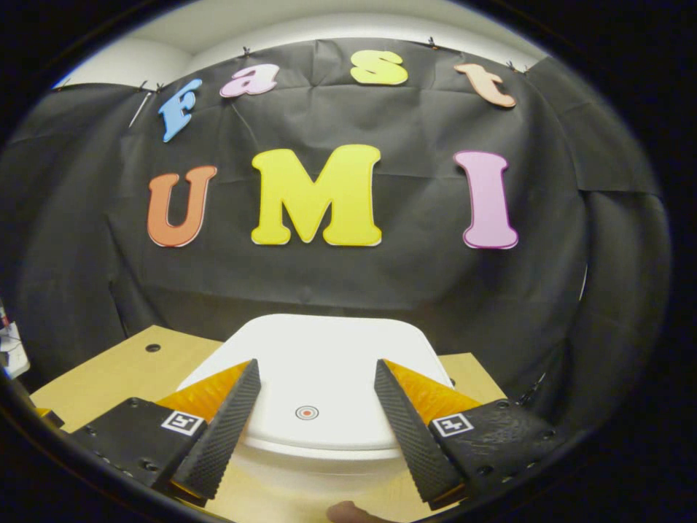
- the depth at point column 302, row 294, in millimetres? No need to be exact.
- 608 millimetres.
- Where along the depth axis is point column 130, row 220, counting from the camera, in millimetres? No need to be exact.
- 585 millimetres.
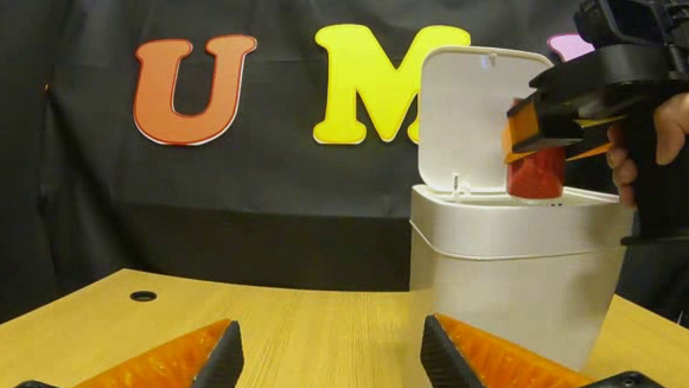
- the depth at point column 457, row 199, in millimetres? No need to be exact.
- 438 millimetres.
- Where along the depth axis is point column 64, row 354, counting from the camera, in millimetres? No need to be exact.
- 365 millimetres.
